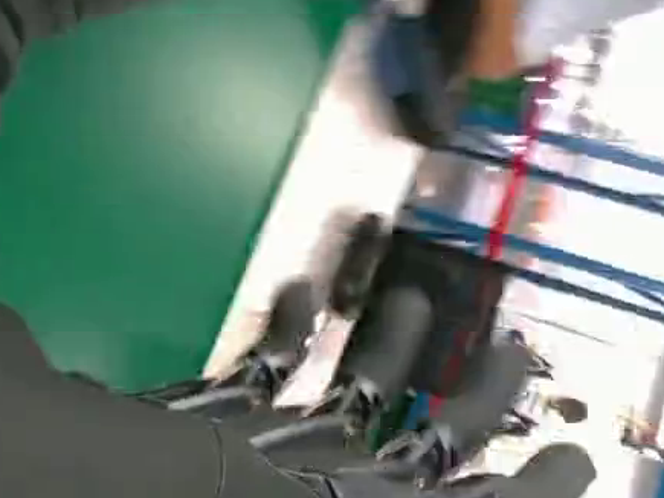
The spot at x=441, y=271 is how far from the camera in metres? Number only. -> 2.1
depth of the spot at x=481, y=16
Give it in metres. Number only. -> 1.1
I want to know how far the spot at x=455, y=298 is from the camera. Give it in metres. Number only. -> 2.1
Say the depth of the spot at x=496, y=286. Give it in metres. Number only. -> 2.0
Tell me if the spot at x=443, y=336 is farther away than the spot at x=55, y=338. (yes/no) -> yes
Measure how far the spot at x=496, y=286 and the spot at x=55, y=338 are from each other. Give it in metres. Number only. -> 1.6
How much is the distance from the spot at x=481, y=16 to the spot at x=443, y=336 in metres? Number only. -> 1.2
